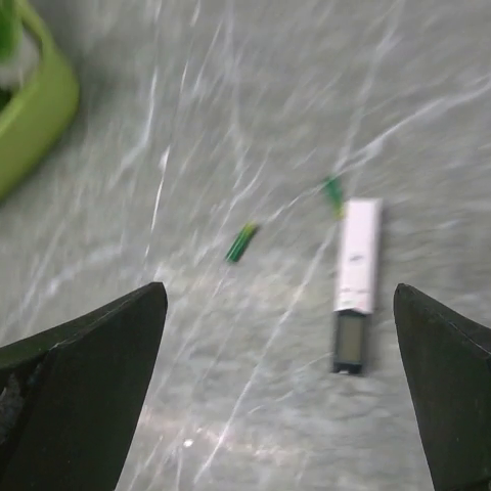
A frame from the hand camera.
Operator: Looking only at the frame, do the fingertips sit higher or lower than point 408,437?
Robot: Higher.
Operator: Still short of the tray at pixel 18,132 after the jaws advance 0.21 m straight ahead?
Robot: Yes.
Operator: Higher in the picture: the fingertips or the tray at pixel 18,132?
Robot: The tray at pixel 18,132.
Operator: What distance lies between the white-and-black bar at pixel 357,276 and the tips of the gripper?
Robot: Approx. 8.0 in.
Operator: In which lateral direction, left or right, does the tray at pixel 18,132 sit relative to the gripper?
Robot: Left.
